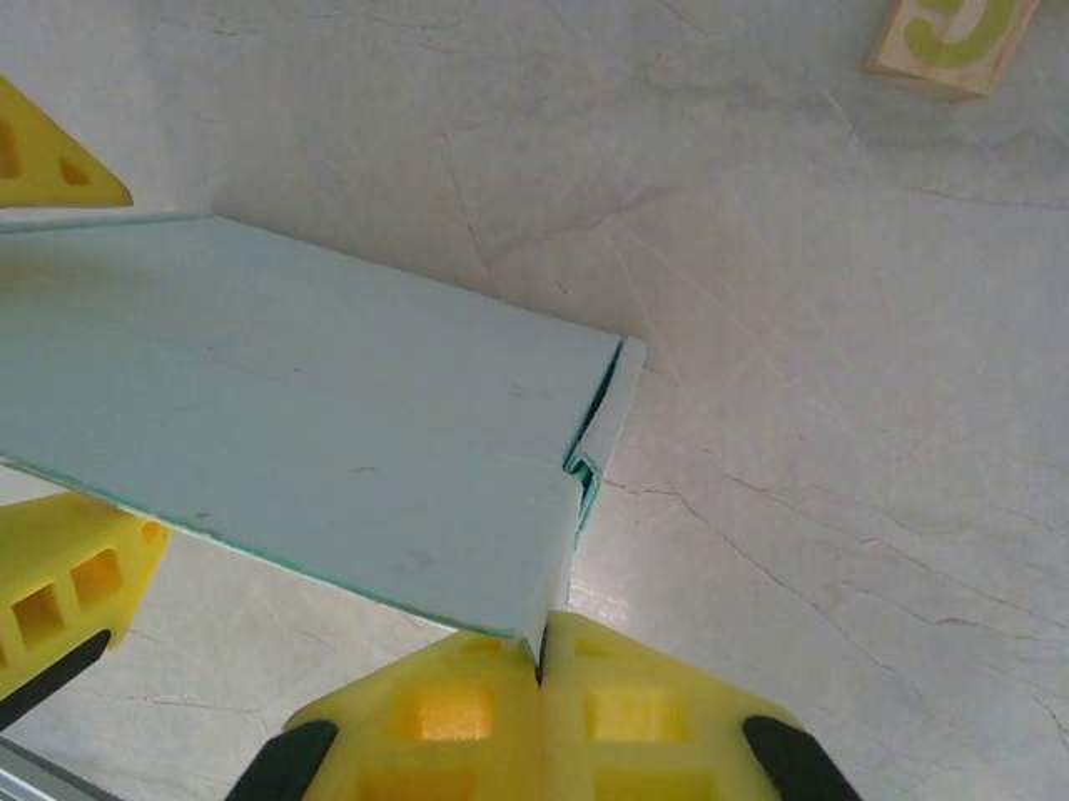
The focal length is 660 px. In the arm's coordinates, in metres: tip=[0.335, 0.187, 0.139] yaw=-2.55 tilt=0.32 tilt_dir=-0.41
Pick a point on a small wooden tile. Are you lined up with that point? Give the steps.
Small wooden tile: pixel (952, 42)
Going straight down, the gripper lands at: (602, 437)
Gap right in the image ≈ 0.086 m
Gap up in the image ≈ 0.106 m
Image right, in the arm's axes = (cos(yaw), sin(yaw)) = (cos(-2.55), sin(-2.55)) = (-0.830, -0.558)
Image up, in the arm's axes = (-sin(yaw), cos(yaw)) = (0.558, -0.830)
Move = gap right × image right + gap up × image up = 0.086 × (-0.830, -0.558) + 0.106 × (0.558, -0.830) = (-0.012, -0.136) m
Target = tip + move = (0.335, 0.187) + (-0.012, -0.136) = (0.323, 0.051) m
Length of the move = √((-0.012)² + (-0.136)²) = 0.137 m
Lined up (within 0.02 m)? 0.137 ≥ 0.02, so no
